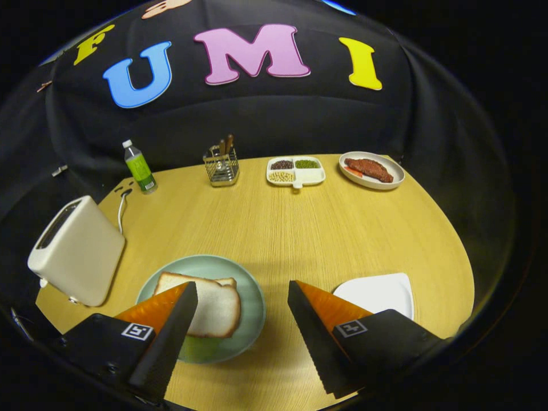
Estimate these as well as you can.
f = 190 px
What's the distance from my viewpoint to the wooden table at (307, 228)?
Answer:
Depth: 34.3 centimetres.
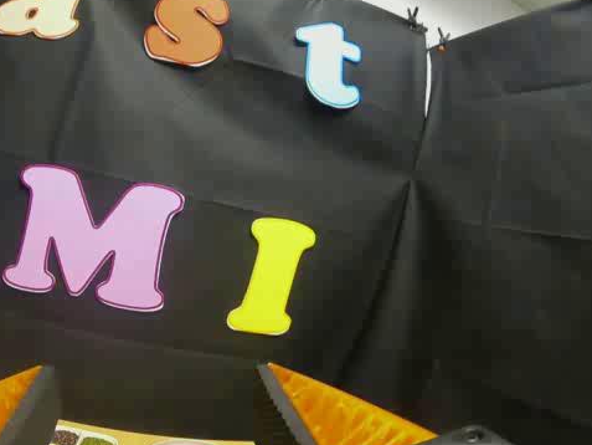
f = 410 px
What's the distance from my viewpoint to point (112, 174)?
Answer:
Depth: 77.2 centimetres.
